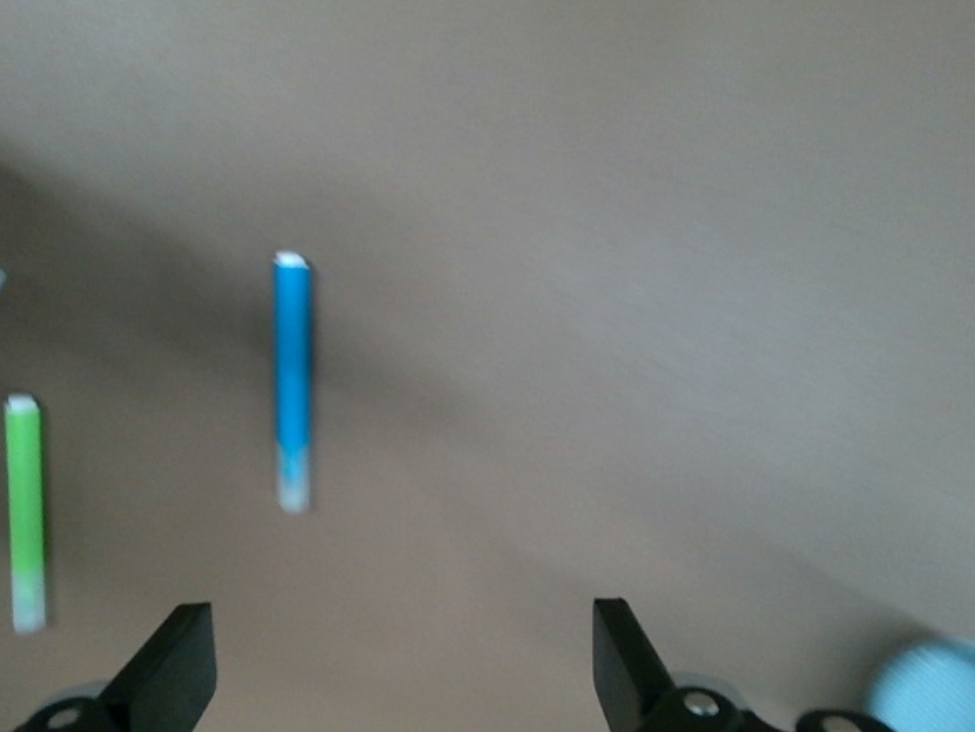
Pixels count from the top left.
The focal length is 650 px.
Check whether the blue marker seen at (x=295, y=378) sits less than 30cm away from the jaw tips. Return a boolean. true
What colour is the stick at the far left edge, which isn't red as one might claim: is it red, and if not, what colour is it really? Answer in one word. Green
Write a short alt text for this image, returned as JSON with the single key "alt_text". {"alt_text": "Gripper camera view of marker-like sticks on a plain grayish-brown surface"}
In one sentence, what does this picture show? A robot gripper's black fingers are over a plain grayish-brown surface with a few colourful objects on it, including slim marker-like sticks and a rounded item at the edge.
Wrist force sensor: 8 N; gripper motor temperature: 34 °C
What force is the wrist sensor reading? 8 N
